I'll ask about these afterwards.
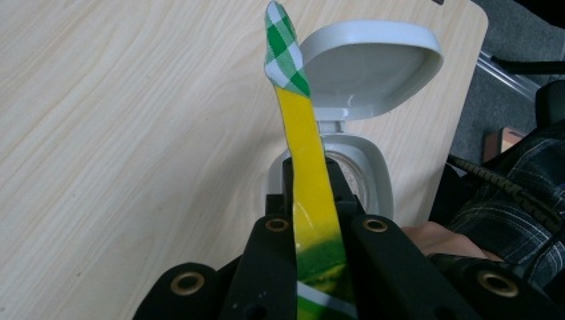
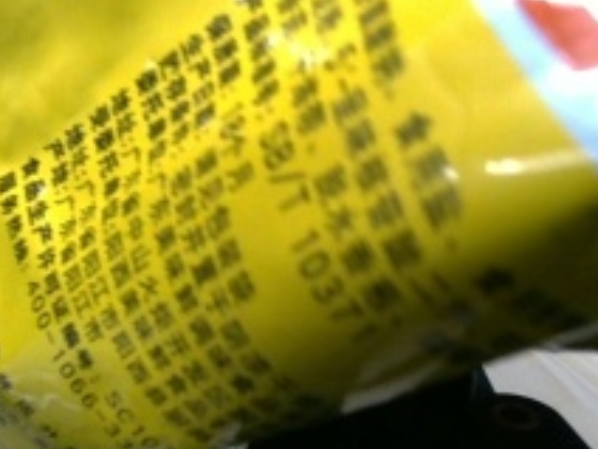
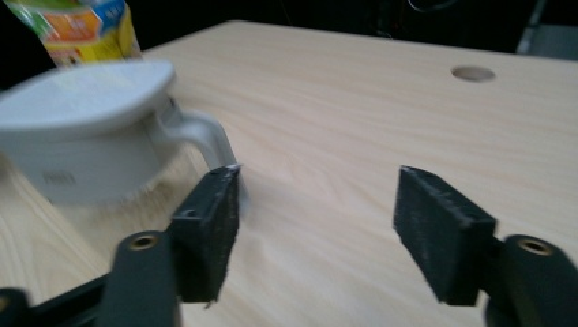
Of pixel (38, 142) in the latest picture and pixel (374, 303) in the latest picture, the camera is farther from pixel (374, 303) in the latest picture.
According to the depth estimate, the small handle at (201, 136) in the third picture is 0.158 meters from the camera.
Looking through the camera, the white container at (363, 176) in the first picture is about 0.207 meters away.
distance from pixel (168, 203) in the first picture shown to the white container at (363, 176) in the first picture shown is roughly 0.168 meters
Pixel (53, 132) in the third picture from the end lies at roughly 0.250 meters from the camera.
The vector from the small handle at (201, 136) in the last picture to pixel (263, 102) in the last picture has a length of 0.219 meters.
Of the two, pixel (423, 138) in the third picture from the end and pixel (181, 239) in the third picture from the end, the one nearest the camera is pixel (181, 239) in the third picture from the end.
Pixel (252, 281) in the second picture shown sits 0.065 meters from the camera.
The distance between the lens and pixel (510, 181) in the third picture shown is 0.225 meters.
